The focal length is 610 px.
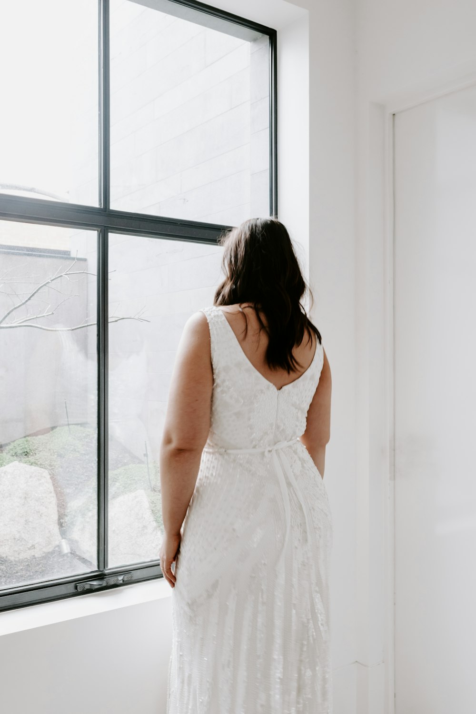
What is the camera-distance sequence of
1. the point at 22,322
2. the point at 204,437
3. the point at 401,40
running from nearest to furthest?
the point at 204,437
the point at 22,322
the point at 401,40

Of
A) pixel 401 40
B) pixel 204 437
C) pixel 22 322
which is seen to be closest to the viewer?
pixel 204 437

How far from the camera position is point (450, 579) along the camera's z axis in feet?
6.61

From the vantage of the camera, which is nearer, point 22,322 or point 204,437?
point 204,437

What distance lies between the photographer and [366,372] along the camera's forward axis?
2.19 meters

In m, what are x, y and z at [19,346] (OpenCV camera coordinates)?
(-0.62, -0.03, 1.73)

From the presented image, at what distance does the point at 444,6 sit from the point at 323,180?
0.63 metres

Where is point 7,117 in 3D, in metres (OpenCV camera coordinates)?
(-0.65, -0.67, 1.72)

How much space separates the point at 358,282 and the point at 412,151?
0.48m

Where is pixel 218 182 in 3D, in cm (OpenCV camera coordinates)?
(-7, -61, 215)

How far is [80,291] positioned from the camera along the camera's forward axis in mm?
1835

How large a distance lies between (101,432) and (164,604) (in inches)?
21.7

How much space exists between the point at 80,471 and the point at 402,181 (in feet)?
4.84

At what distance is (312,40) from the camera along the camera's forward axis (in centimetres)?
213

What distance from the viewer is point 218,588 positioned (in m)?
1.41

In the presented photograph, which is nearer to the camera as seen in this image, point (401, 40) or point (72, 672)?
point (72, 672)

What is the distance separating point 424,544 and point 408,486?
202 millimetres

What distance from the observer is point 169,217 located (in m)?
2.01

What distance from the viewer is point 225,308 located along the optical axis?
1472 millimetres

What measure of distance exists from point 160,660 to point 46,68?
1.79 meters

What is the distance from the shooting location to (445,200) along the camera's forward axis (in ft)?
6.61

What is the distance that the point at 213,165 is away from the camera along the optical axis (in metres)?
2.14
